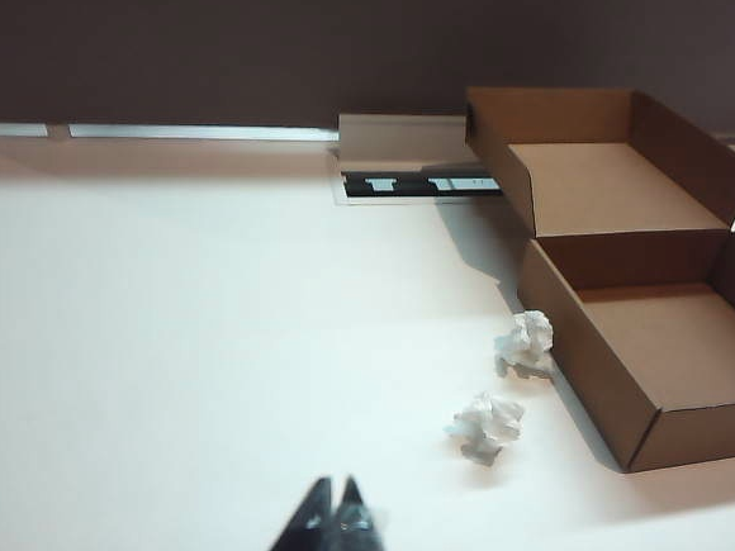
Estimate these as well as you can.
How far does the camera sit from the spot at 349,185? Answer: Around 0.643 meters.
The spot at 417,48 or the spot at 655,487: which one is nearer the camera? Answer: The spot at 655,487.
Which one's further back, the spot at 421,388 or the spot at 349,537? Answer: The spot at 421,388.
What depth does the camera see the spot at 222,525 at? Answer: Around 0.328 meters.
